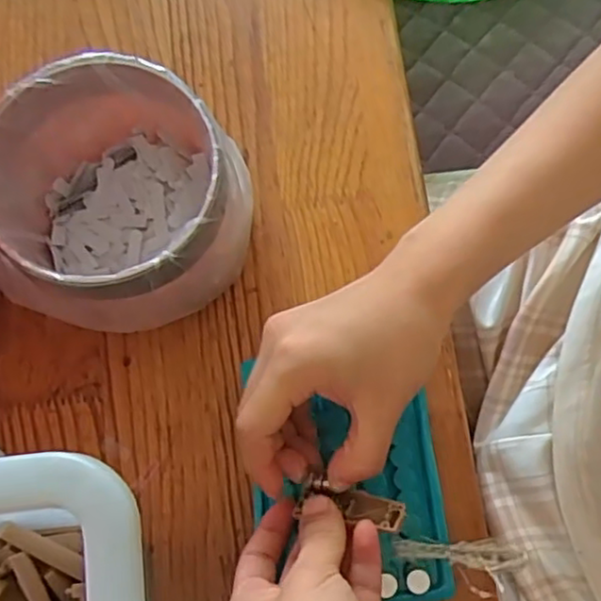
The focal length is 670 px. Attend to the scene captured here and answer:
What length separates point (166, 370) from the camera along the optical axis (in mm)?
374

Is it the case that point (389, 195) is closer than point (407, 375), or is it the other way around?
point (407, 375)

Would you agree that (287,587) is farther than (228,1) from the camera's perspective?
No

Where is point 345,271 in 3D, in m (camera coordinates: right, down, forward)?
(0.026, -0.016, 0.383)

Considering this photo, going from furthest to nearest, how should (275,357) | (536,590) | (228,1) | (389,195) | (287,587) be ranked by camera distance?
1. (228,1)
2. (389,195)
3. (536,590)
4. (275,357)
5. (287,587)

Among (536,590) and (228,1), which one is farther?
(228,1)

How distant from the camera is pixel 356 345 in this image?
0.927 feet

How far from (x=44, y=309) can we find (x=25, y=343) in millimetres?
53

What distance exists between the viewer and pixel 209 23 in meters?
0.43

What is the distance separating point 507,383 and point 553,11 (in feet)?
1.01

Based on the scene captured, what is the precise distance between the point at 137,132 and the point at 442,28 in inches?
11.01

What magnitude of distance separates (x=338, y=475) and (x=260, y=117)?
230 mm

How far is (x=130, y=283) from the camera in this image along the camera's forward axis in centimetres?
30.9

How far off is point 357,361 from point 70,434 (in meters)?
0.18

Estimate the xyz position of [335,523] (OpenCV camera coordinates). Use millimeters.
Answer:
(15, 96, 281)

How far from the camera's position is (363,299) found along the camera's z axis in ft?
0.96

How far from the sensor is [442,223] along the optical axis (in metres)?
0.31

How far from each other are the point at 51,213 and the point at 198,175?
8.7 cm

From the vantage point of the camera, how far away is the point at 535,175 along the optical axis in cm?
29.9

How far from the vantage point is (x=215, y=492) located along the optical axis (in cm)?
35.3

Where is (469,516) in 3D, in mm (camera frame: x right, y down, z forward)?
(89, 115, 342)

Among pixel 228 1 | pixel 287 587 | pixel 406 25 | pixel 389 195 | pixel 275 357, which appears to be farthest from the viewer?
pixel 406 25

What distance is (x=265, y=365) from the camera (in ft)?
0.94
